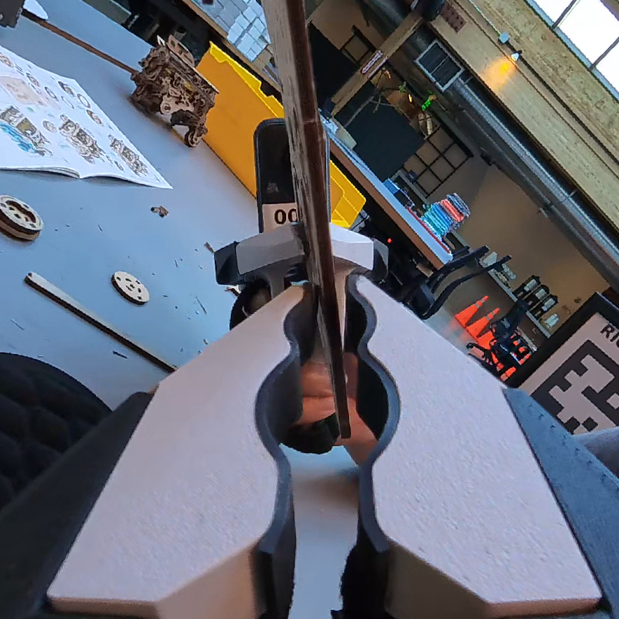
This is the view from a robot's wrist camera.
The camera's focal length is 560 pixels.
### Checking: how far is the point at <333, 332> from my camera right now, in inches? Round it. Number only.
5

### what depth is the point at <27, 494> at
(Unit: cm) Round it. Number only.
8

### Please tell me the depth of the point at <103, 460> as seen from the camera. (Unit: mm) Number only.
83

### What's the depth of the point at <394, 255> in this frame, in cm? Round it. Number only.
235

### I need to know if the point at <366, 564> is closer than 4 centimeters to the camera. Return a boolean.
False

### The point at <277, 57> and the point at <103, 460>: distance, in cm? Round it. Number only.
10

